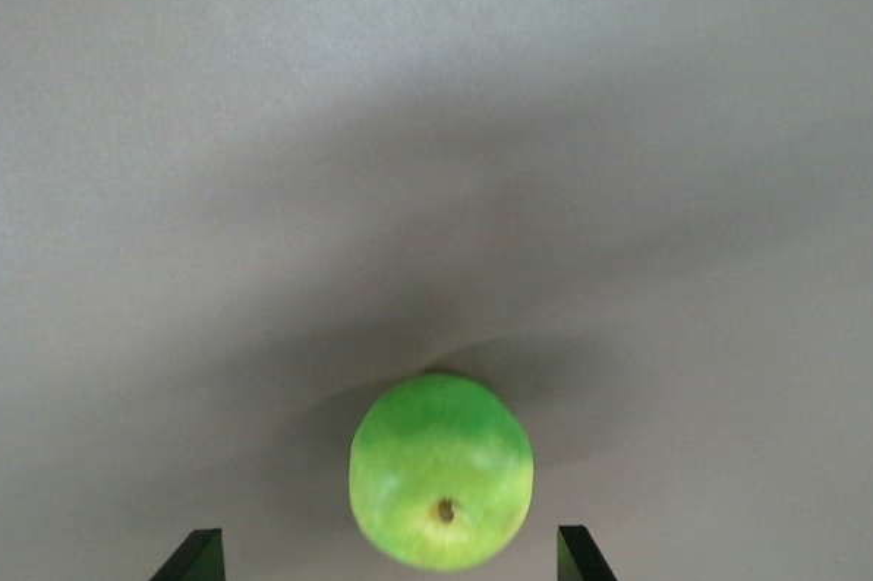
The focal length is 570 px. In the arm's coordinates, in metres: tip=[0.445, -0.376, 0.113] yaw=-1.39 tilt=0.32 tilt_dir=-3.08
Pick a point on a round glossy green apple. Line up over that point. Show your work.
Round glossy green apple: at (440, 454)
Where the gripper would land: (411, 351)
Offset right in the image: about 0.014 m
Offset up in the image: about -0.015 m
Image right, in the arm's axes = (cos(yaw), sin(yaw)) = (cos(-1.39), sin(-1.39)) = (0.180, -0.984)
Image up, in the arm's axes = (-sin(yaw), cos(yaw)) = (0.984, 0.180)
Move = offset right * image right + offset up * image up = 0.014 * (0.180, -0.984) + (-0.015) * (0.984, 0.180) = (-0.012, -0.016) m
New position = tip + move = (0.445, -0.376) + (-0.012, -0.016) = (0.433, -0.392) m
Distance to move = sqrt((-0.012)^2 + (-0.016)^2) = 0.02000 m
Already lined up (within 0.02 m)? 0.02000 >= 0.02, so no
